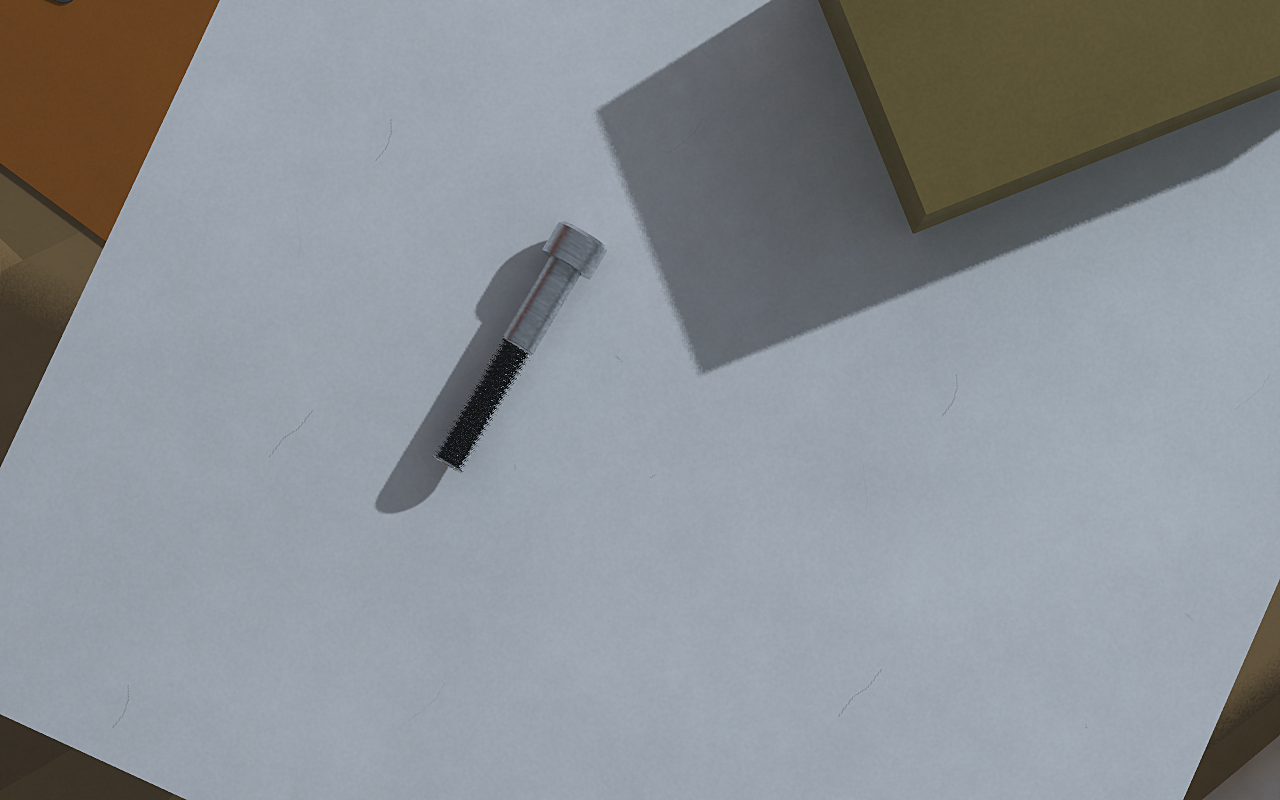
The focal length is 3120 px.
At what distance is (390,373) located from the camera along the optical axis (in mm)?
513

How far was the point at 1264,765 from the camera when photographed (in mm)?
715

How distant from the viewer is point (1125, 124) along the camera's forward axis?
49.2cm

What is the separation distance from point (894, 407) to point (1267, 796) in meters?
0.210

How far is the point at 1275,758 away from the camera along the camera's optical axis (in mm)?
712

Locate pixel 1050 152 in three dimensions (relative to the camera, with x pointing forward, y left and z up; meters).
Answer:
(0.492, -0.065, 0.039)

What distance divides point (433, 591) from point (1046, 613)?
10.0 cm

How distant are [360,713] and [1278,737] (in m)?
0.299

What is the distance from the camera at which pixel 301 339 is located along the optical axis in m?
0.513

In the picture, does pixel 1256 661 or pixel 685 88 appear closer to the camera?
pixel 685 88

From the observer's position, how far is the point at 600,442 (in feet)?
1.680

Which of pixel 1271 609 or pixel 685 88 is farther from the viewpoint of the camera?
pixel 1271 609

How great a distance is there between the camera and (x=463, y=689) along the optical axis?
50.9cm

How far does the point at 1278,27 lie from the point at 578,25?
114 millimetres

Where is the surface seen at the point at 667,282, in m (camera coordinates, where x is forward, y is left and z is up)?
(0.514, -0.005, 0.019)

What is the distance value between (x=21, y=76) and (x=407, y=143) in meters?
0.256

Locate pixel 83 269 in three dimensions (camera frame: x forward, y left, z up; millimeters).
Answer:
(742, 132, 31)

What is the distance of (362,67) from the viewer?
0.517 m

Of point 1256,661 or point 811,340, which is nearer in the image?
point 811,340

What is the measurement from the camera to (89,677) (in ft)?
1.671
